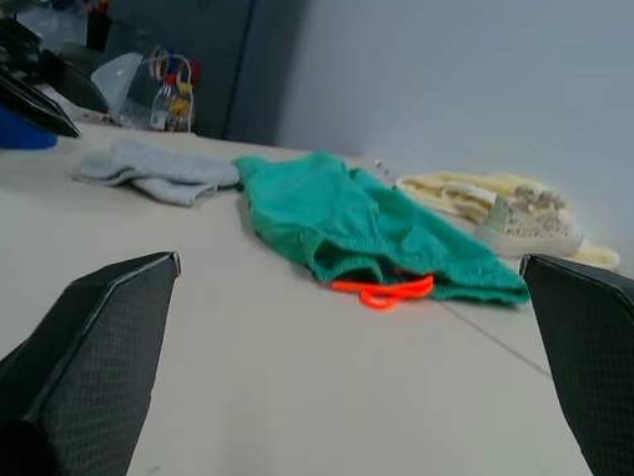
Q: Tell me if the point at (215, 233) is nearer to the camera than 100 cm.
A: Yes.
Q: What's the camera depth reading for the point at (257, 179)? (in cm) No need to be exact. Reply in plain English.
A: 51 cm, roughly.
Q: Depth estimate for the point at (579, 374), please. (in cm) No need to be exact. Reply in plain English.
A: Close to 8 cm.
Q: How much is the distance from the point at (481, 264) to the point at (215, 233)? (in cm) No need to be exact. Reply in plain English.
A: Best guess: 26 cm.
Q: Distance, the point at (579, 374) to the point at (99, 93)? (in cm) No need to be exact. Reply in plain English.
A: Straight line: 47 cm.
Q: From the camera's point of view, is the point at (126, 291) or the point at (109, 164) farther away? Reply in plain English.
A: I think the point at (109, 164).
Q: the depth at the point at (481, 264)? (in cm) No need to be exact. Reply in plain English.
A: 48 cm from the camera.
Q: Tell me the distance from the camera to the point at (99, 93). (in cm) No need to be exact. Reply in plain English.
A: Approximately 45 cm.
